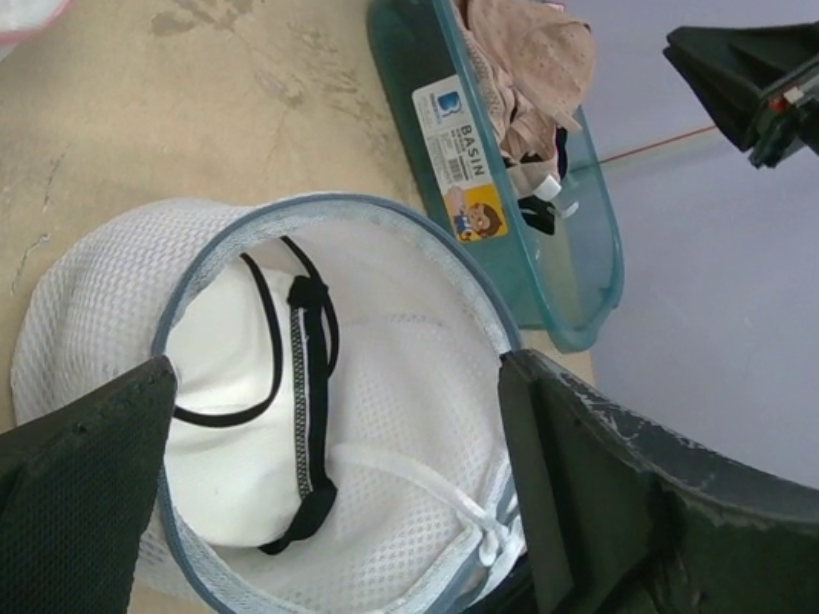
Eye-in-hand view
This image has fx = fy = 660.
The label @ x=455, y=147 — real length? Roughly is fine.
about 12 centimeters
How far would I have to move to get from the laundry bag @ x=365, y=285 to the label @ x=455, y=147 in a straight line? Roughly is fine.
about 23 centimeters
